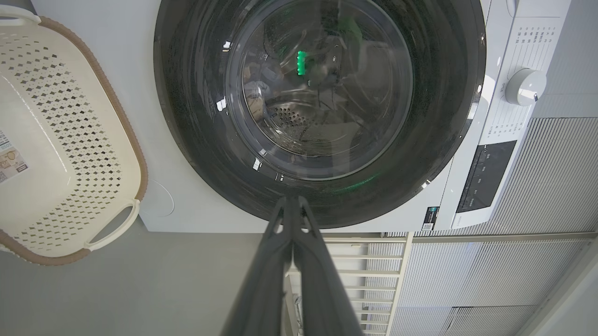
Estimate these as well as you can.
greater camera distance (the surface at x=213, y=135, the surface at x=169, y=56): the surface at x=213, y=135
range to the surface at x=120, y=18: 12.5 inches
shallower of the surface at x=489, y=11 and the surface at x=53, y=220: the surface at x=489, y=11
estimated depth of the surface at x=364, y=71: 13.9 inches
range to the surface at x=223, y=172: 15.4 inches
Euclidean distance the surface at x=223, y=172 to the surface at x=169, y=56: 7.6 inches
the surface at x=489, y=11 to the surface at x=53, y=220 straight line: 27.3 inches
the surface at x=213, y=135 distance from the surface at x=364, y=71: 10.3 inches
